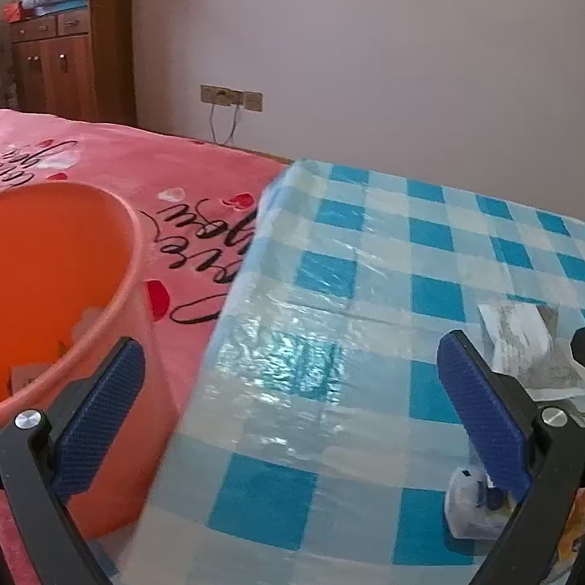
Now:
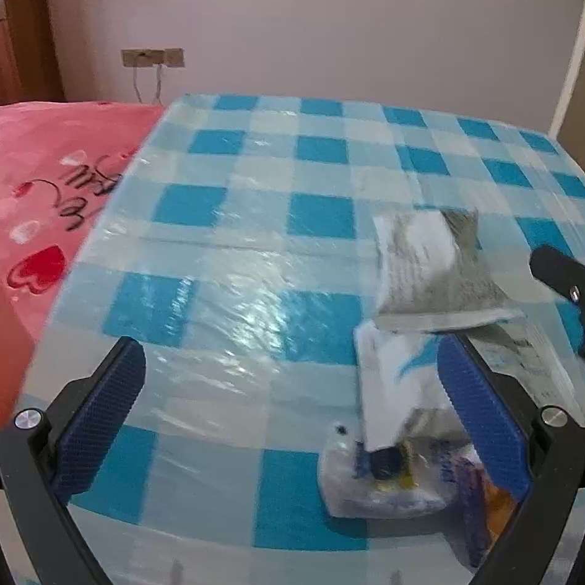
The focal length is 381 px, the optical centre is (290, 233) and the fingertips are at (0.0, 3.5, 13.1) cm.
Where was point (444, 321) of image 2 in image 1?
[538, 395]
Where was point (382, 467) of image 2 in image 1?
[492, 501]
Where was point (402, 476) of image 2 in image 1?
[504, 508]
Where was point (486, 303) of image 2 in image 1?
[566, 383]
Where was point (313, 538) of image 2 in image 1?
[438, 556]
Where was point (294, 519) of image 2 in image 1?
[424, 541]
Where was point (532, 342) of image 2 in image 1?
out of view
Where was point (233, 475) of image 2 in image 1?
[379, 508]
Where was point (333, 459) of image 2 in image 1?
[460, 495]
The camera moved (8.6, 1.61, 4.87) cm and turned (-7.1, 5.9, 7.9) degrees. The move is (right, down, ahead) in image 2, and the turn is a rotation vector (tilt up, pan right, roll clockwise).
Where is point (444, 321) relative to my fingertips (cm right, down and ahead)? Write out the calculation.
Same point in image 1: (538, 395)
Lens distortion: too large to triangulate
Depth ≈ 20.7 cm
Right of the camera ≈ 9.0 cm
Down from the camera ≈ 5.2 cm
From the fingertips = (right, down, depth) - fingertips = (9.0, 5.2, 20.7) - (0.0, 3.5, 13.1) = (9.0, 1.7, 7.6) cm
Would closing now pinch that exact spot? no
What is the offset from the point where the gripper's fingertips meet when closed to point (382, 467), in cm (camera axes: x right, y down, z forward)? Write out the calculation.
Same point in image 1: (492, 501)
Lens distortion: too large to triangulate
Depth ≈ 15.7 cm
Right of the camera ≈ 4.5 cm
Down from the camera ≈ 11.5 cm
From the fingertips = (right, down, depth) - fingertips = (4.5, 11.5, 15.7) - (0.0, 3.5, 13.1) = (4.5, 8.0, 2.6) cm
Would closing now pinch that exact spot? no
